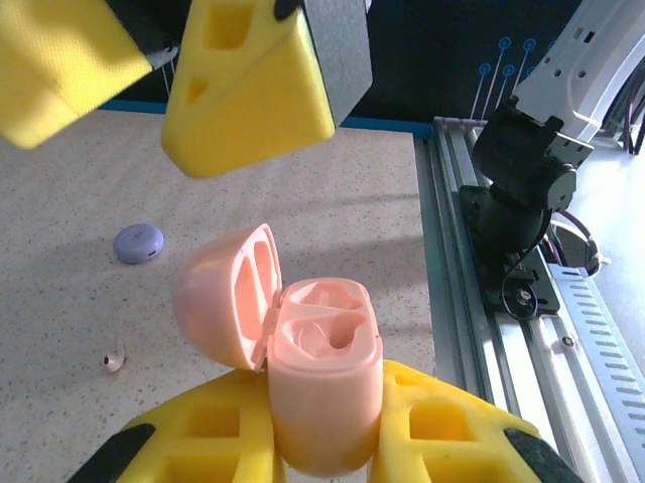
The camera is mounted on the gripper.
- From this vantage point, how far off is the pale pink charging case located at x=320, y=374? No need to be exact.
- 6cm
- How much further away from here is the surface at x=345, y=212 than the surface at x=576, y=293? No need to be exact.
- 9cm
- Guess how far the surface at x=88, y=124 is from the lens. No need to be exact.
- 64cm
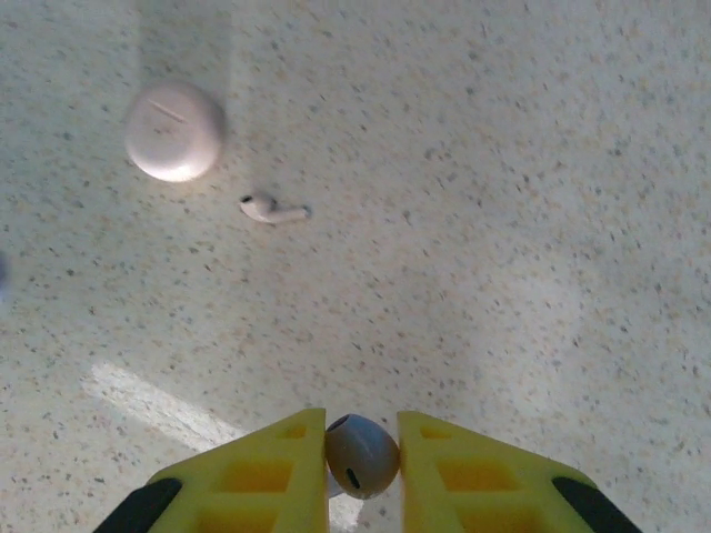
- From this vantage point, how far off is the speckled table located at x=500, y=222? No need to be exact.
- 21cm
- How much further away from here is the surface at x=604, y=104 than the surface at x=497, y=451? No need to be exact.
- 13cm
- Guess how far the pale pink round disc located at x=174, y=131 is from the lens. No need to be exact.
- 21cm
